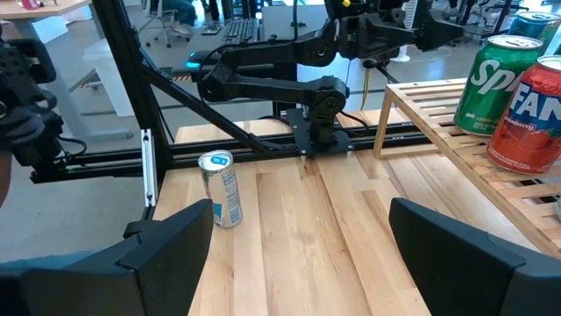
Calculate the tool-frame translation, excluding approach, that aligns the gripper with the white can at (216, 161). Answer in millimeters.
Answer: You'd move 103 millimeters to the left and 97 millimeters down.
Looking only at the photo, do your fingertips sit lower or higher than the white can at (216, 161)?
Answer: The fingertips are lower in the photo.
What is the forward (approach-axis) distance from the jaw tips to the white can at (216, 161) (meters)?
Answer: 0.305 meters.
